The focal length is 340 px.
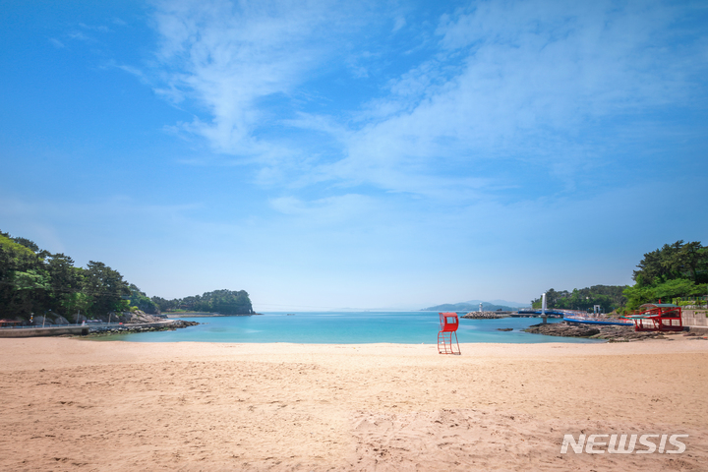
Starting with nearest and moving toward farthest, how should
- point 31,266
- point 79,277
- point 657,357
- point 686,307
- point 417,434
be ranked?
point 417,434 < point 657,357 < point 686,307 < point 31,266 < point 79,277

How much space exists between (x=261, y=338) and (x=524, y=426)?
37.9 m

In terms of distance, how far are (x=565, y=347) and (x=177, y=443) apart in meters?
25.7

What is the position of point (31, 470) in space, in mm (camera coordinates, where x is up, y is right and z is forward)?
(-3032, -4163, 4336)

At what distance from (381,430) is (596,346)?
24.3 meters

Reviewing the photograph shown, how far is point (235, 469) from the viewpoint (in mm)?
4508

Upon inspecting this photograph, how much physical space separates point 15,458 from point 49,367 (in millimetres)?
10430

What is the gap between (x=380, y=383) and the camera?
31.4ft

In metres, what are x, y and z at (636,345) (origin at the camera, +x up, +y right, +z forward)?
(-7.83, 20.19, 23.95)

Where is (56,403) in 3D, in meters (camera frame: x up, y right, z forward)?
(-3.60, -6.40, 7.21)

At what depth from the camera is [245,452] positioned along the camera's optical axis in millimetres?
5035

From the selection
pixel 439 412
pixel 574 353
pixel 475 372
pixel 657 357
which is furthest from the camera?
pixel 574 353

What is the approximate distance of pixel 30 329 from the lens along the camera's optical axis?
33594mm

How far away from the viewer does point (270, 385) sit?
9219mm

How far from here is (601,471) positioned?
446 cm

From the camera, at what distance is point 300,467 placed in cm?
457

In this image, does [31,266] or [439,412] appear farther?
[31,266]

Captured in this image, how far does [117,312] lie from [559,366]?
7648cm

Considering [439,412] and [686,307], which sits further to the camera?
[686,307]

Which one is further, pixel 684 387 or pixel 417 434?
pixel 684 387

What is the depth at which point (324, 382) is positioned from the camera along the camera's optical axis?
31.9 ft

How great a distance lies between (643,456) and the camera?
4.92m

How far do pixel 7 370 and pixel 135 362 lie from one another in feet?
12.4
